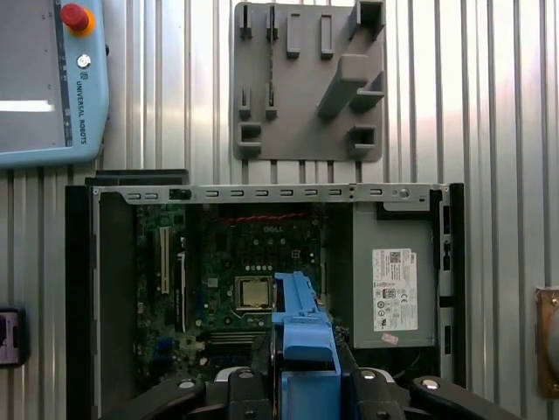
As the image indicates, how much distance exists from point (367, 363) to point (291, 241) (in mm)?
198

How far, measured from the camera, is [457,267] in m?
0.319

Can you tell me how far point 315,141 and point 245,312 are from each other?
0.250m

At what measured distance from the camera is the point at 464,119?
0.496 metres

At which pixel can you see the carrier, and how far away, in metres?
(301, 325), 0.142 metres

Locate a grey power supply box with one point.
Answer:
(393, 280)

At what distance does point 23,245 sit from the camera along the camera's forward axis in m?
0.462

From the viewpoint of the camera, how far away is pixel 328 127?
1.571ft

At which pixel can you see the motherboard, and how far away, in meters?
(254, 280), 0.457 meters

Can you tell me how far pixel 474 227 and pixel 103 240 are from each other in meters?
0.478

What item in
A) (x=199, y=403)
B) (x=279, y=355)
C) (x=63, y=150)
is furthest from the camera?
(x=63, y=150)

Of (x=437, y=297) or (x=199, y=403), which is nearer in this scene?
(x=199, y=403)

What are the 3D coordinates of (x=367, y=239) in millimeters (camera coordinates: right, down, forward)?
(83, 24, 327)

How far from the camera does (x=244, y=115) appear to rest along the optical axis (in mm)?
462

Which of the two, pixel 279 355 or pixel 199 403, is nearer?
pixel 199 403

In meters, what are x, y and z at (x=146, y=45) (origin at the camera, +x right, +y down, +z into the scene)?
(-0.185, -0.234, 0.475)

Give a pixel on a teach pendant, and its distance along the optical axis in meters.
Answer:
[44,79], 0.437 meters

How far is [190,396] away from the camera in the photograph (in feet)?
0.330

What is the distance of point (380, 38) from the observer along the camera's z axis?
1.593 feet

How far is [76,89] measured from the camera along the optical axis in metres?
0.431

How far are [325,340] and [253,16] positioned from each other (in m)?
0.473
